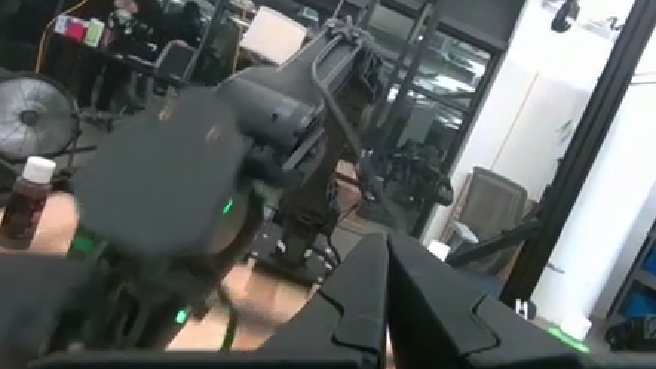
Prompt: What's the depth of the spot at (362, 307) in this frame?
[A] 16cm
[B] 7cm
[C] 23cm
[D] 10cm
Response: B

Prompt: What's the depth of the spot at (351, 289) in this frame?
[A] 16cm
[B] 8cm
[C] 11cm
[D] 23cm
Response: B

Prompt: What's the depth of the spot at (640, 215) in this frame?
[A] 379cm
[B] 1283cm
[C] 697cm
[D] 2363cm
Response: A

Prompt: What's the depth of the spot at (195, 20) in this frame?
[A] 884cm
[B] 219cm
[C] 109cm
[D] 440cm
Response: D

